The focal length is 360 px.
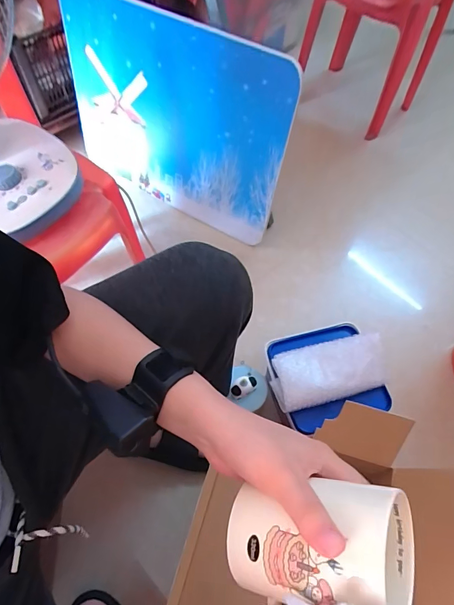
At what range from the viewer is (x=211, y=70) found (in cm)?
77.2

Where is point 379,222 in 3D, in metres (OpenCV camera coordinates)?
(0.399, -0.192, 1.035)

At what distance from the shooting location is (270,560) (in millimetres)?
193

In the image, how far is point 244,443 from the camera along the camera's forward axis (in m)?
0.229

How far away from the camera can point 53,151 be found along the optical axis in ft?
1.929

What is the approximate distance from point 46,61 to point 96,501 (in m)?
1.013

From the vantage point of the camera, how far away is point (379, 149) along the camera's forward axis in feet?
3.908

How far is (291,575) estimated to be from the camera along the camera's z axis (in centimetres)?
18.4

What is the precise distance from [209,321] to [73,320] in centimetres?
12.8

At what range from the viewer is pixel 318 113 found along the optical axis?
4.180ft

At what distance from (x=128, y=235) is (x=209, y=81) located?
1.216 ft

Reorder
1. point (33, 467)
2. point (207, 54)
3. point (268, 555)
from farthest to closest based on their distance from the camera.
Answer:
point (207, 54), point (33, 467), point (268, 555)

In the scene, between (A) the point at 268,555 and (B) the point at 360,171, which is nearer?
(A) the point at 268,555

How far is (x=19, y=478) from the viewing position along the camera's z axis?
13.95 inches

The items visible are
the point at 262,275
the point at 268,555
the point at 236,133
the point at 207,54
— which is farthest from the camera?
the point at 262,275

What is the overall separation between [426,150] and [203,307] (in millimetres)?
1087

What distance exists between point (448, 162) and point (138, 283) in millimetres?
1112

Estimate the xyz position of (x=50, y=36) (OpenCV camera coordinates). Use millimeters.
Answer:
(-408, -586, 944)

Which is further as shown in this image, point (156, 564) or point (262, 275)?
point (262, 275)

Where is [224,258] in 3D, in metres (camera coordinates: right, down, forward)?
(-0.004, -0.040, 0.405)

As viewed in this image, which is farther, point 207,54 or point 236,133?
point 236,133

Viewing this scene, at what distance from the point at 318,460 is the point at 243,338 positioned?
591 millimetres

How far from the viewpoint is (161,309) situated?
36.0 centimetres
